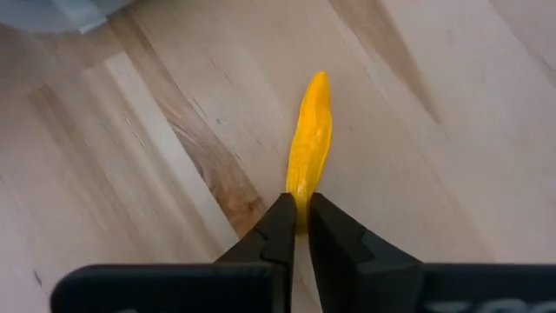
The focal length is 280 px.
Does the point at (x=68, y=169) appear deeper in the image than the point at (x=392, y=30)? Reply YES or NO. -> NO
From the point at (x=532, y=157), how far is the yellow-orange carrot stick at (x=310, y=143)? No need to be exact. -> Roughly 0.12 metres
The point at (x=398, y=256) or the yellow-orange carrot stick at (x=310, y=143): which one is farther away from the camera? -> The yellow-orange carrot stick at (x=310, y=143)
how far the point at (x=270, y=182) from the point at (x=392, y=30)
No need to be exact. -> Roughly 0.10 metres
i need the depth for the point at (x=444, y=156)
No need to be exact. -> Roughly 0.13 metres
